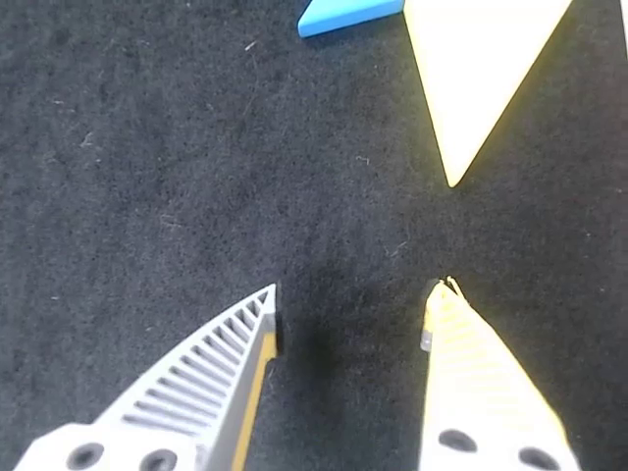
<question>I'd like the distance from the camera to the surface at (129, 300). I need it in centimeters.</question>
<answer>14.1 cm.</answer>
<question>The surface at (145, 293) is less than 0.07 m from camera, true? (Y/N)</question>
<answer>N.</answer>
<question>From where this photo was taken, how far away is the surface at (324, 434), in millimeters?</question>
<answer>132 mm.</answer>
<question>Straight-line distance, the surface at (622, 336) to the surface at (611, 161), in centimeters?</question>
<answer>5.1 cm.</answer>
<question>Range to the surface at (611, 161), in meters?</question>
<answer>0.133 m.</answer>
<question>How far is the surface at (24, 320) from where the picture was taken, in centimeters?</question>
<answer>14.4 cm.</answer>
